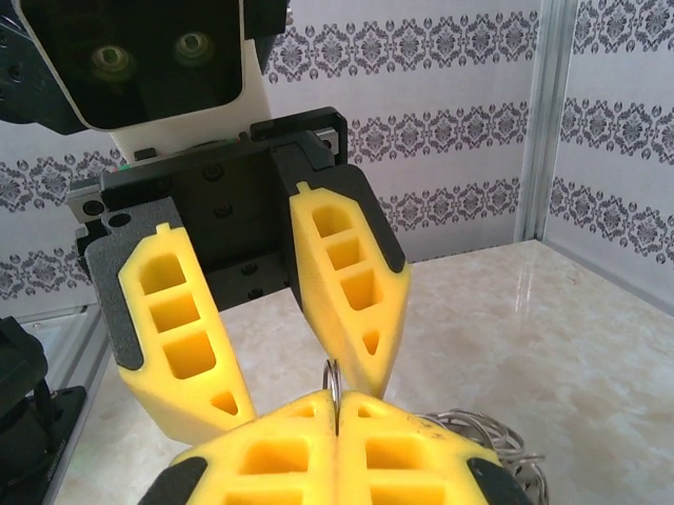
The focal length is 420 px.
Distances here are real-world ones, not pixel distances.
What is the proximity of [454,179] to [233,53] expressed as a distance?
2.223 feet

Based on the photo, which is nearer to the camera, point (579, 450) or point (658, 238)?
point (579, 450)

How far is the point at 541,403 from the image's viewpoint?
412mm

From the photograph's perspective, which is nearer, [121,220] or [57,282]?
[121,220]

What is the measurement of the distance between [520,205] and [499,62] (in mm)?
262

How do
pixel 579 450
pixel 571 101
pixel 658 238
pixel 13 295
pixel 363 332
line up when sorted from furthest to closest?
pixel 571 101, pixel 13 295, pixel 658 238, pixel 579 450, pixel 363 332

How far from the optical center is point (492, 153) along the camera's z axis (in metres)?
0.733

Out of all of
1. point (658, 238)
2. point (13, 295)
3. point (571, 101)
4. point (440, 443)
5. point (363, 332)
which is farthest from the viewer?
point (571, 101)

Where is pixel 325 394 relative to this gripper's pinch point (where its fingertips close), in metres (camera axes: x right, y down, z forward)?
(-0.003, -0.006, -0.005)

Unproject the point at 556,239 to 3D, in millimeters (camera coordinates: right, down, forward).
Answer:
(401, -32, 754)

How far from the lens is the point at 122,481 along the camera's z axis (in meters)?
0.369

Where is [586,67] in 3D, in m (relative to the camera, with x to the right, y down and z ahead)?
(0.386, -0.294, 0.636)

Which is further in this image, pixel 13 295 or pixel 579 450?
pixel 13 295

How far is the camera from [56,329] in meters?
0.603

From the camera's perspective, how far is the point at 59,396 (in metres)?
0.462

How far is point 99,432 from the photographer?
422 millimetres

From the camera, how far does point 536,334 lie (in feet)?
1.675

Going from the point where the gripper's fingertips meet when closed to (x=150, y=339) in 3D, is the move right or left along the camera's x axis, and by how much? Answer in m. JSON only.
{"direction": "left", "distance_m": 0.046}

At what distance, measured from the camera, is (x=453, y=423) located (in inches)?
15.46

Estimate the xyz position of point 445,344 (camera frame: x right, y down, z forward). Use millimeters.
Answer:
(133, 107, 506)

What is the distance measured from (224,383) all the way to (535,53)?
0.770 m

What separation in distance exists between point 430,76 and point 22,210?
63.7 cm

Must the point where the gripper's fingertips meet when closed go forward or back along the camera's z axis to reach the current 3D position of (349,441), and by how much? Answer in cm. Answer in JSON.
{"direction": "back", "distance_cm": 2.5}

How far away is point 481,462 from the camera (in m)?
0.062

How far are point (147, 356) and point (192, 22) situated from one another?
0.079 meters

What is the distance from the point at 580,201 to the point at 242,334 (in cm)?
58.5

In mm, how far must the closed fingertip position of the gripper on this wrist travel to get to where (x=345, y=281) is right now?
36
